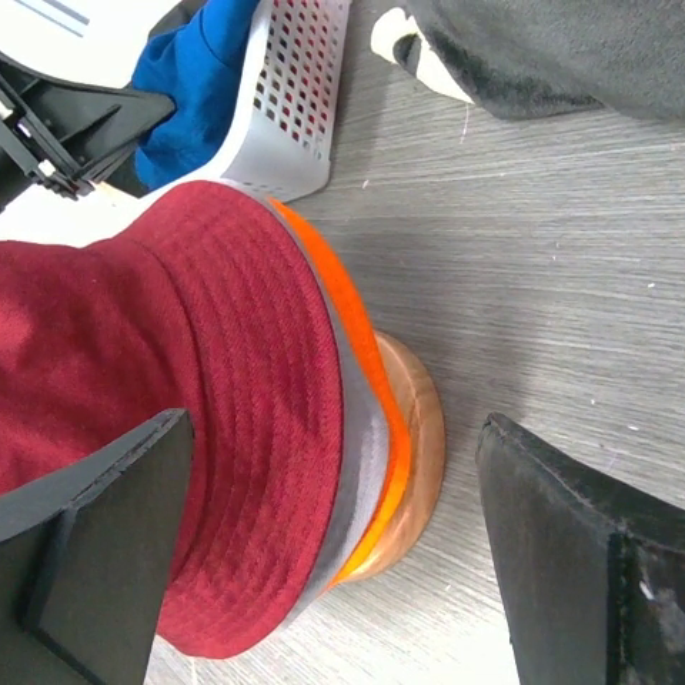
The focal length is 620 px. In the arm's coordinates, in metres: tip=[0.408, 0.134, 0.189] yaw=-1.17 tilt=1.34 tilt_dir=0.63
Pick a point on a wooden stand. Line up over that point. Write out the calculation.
Wooden stand: at (410, 378)
Spot straight below the gripper: (615, 498)
Error right in the image ≈ -0.091 m
Error up in the image ≈ 0.070 m
Image right, in the arm's axes = (cos(yaw), sin(yaw)) = (cos(-1.17), sin(-1.17)) = (0.390, -0.921)
Image up, in the arm's axes = (-sin(yaw), cos(yaw)) = (0.921, 0.390)
Move = error right × image right + error up × image up = -0.091 × (0.390, -0.921) + 0.070 × (0.921, 0.390) = (0.029, 0.111) m
Target = tip + move = (0.408, 0.134) + (0.029, 0.111) = (0.437, 0.245) m
Distance to move = √(0.029² + 0.111²) = 0.115 m
Lined up to begin with (within 0.02 m)? 0.115 ≥ 0.02, so no
